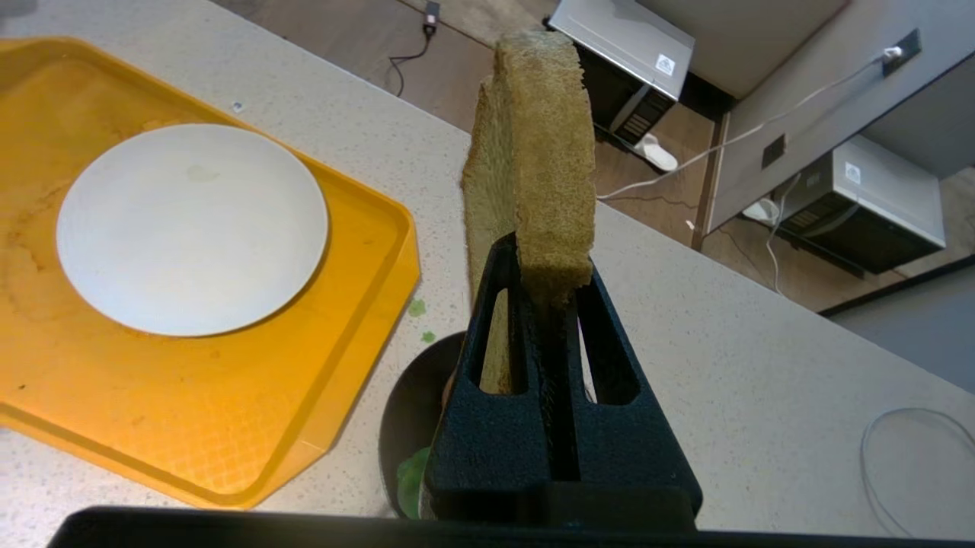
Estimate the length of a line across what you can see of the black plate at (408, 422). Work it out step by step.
Physical size ~ 12.8 cm
Opposite edges: (386, 492), (434, 343)
Apparent size = sqrt((434 - 386)**2 + (492 - 343)**2) = 157 px
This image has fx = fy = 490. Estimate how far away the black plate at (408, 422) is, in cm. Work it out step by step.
Depth = focal length * physical size / apparent size = 490 * 12.8 / 157 = 39.9 cm
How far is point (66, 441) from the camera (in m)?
0.341
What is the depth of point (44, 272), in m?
0.384
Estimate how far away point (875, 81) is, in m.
1.224
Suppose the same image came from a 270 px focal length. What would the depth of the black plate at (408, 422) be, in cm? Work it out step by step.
Depth = focal length * physical size / apparent size = 270 * 12.8 / 157 = 22.0 cm
